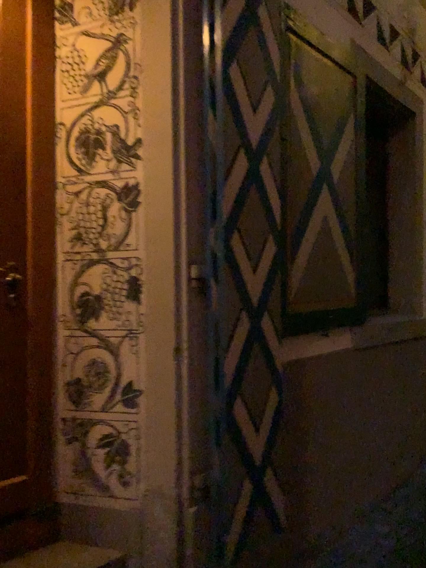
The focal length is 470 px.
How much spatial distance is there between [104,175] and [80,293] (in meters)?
0.48

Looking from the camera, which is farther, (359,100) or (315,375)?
(359,100)

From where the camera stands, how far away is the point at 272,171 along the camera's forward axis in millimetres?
1919

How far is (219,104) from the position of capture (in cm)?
166

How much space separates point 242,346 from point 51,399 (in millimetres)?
806

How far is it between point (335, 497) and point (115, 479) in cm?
126

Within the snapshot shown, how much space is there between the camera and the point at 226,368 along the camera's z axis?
5.48ft

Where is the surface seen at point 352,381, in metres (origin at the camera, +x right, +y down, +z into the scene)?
(0.79, 0.58, 2.64)

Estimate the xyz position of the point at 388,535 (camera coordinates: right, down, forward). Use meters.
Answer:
(0.94, 1.37, 2.50)

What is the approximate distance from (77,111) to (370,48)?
2001 mm

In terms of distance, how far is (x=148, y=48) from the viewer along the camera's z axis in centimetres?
175

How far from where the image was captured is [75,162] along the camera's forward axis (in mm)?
1905

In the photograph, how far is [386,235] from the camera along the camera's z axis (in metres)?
3.64

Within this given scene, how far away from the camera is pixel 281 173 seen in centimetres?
206

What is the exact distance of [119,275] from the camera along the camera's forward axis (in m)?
1.82

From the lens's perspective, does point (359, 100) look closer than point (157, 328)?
No

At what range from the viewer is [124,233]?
1817mm

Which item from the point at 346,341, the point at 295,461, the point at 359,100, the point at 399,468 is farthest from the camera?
the point at 399,468

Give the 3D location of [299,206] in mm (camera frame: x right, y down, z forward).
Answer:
(412, -337, 2215)

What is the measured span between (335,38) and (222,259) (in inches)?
66.7

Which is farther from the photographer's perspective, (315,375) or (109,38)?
(315,375)

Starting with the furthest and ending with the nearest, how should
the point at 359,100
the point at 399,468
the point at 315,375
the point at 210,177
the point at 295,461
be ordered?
1. the point at 399,468
2. the point at 359,100
3. the point at 315,375
4. the point at 295,461
5. the point at 210,177

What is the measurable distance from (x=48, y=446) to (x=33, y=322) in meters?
0.50
